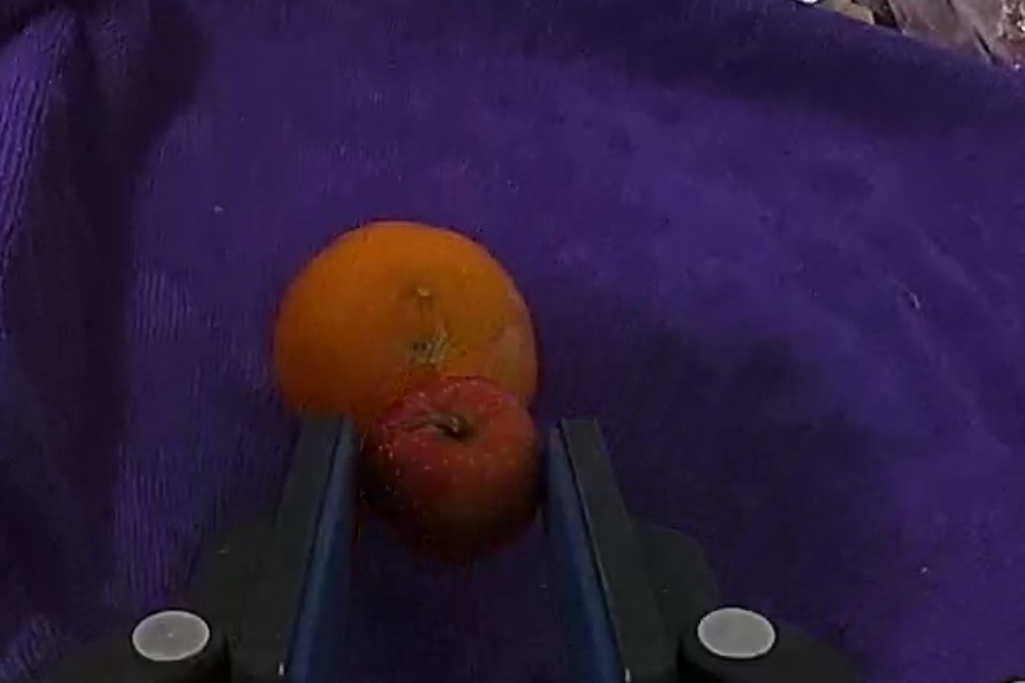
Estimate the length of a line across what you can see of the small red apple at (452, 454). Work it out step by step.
Actual size ~ 2.1 cm
Opposite edges: (434, 381), (477, 549)
Size in pixels = sqrt((477 - 434)**2 + (549 - 381)**2) = 173 px
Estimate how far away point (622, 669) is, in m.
0.076
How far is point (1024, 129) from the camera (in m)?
0.287
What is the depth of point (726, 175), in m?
0.247
